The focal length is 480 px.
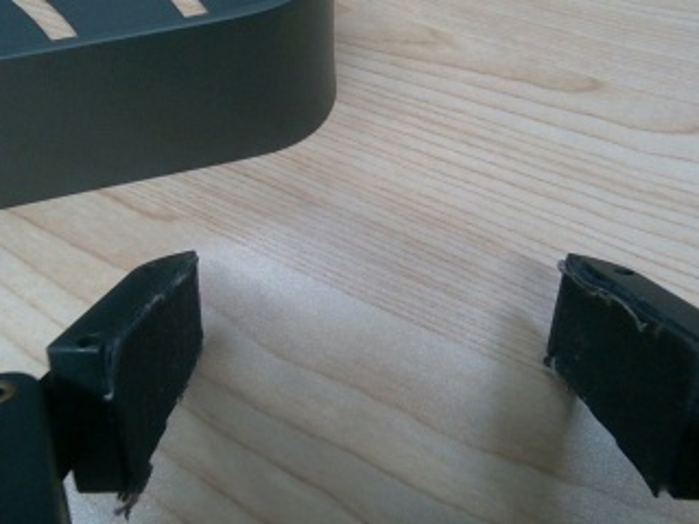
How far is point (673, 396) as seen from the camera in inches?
2.54

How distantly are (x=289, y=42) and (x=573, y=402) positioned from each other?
0.311 feet

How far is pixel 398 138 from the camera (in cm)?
13.2

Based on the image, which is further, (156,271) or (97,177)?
(97,177)

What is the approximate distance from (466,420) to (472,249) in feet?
0.132

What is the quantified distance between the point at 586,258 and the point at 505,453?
4.1cm

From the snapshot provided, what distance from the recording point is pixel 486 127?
0.135m

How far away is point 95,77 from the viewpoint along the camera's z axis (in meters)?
0.091

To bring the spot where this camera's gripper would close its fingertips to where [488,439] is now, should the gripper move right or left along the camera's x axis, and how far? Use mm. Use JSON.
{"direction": "right", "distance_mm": 24}

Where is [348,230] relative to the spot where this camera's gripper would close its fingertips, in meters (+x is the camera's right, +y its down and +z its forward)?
(-0.004, -0.014, 0.005)

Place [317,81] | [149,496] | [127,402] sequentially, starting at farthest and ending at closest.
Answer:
[317,81], [149,496], [127,402]

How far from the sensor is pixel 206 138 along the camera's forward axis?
11.3cm

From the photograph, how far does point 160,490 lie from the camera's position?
3.49 inches

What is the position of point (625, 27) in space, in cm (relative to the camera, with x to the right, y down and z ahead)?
(9.0, -7.6, 15.7)

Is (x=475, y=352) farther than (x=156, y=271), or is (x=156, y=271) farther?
(x=475, y=352)

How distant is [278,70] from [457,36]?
0.255ft

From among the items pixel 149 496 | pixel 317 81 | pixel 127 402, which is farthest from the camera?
pixel 317 81

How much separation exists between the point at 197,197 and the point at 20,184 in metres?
0.041

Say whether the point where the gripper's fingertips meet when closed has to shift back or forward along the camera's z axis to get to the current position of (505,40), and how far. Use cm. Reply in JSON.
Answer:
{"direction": "forward", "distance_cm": 4.0}

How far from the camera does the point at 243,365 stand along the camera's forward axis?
101 mm

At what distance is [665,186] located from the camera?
0.126m

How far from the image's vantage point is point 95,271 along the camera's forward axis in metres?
0.110

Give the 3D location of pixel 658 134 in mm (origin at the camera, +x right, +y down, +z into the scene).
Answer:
(86, -36, 135)

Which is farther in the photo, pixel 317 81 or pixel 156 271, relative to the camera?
pixel 317 81

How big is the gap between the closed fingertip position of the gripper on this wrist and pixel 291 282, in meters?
0.018

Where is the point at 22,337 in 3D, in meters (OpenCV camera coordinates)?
(-0.072, 0.017, 0.101)
